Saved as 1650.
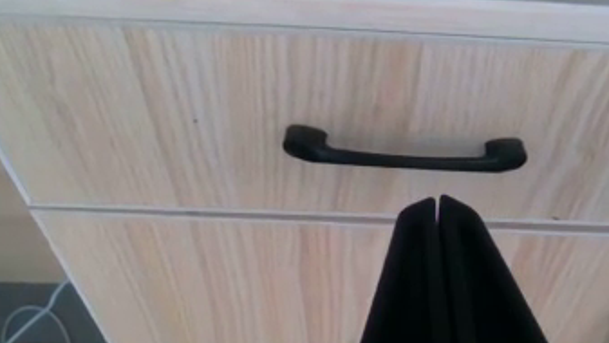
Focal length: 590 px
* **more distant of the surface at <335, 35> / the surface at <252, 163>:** The surface at <252, 163>.
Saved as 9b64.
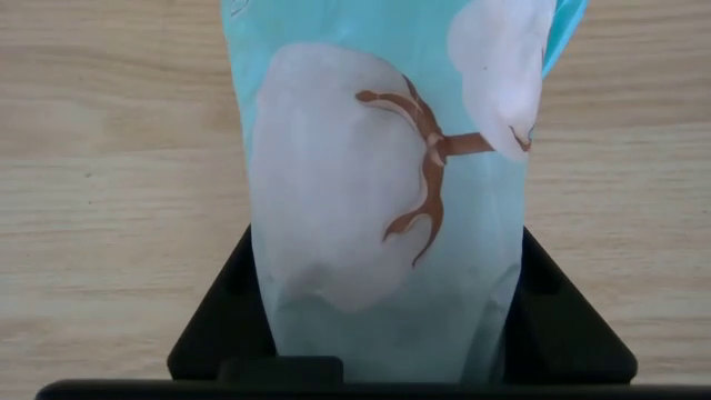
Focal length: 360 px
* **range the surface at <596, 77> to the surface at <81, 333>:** 299 millimetres.
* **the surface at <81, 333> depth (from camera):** 180 millimetres.
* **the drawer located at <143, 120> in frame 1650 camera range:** 289 millimetres.
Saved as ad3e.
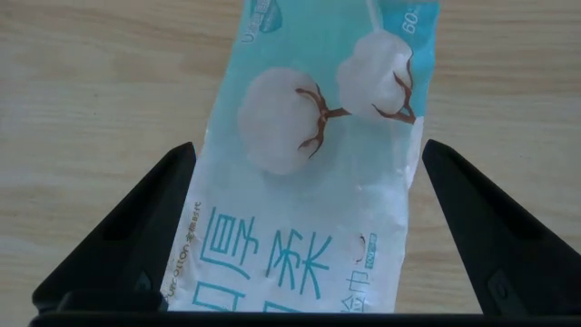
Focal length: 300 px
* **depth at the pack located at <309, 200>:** 144 millimetres.
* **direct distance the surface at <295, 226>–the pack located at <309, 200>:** 14 millimetres.
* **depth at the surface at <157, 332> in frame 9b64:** 178 millimetres.
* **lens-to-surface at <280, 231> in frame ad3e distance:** 143 millimetres.
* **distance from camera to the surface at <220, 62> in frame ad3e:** 231 millimetres.
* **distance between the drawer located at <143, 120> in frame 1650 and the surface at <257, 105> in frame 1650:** 53 millimetres.
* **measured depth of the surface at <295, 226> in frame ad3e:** 142 millimetres.
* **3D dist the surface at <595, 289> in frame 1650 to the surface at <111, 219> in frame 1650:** 292 millimetres.
